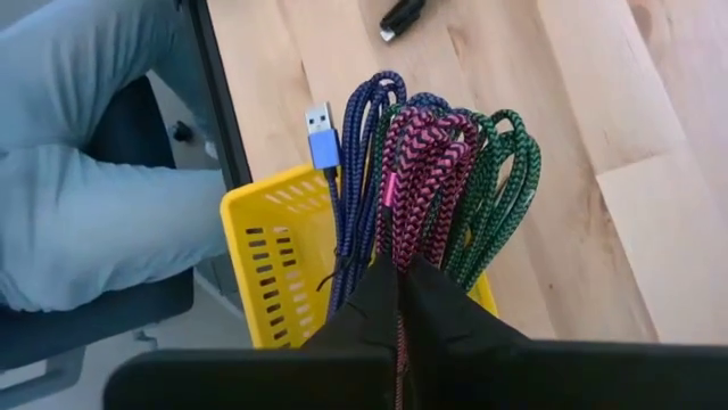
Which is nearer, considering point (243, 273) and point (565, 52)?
point (243, 273)

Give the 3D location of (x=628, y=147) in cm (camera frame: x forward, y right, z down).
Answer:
(19.6, 14.3, -3.2)

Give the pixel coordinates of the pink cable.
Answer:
(420, 171)

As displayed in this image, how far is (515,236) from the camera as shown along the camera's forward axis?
208 millimetres

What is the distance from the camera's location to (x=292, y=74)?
247mm

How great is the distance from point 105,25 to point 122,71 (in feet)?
0.246

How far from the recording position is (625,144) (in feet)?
0.645

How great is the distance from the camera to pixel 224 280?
3.523 feet

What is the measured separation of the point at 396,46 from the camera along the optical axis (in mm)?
231

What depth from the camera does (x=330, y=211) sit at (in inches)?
9.10

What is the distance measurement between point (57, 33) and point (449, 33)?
0.688 metres

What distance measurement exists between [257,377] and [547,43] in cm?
23.6

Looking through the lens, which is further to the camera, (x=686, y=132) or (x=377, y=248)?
(x=686, y=132)

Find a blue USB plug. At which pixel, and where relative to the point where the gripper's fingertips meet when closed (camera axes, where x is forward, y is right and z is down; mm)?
(322, 129), offset (58, -28, -54)

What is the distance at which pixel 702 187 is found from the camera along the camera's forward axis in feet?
0.614

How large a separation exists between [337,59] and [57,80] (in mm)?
605

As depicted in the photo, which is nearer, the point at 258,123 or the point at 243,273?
the point at 243,273

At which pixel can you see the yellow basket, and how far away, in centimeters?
(273, 238), 21.5 centimeters

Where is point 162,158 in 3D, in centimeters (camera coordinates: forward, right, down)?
(70.3, -38.0, -9.4)

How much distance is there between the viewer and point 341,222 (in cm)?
17.0
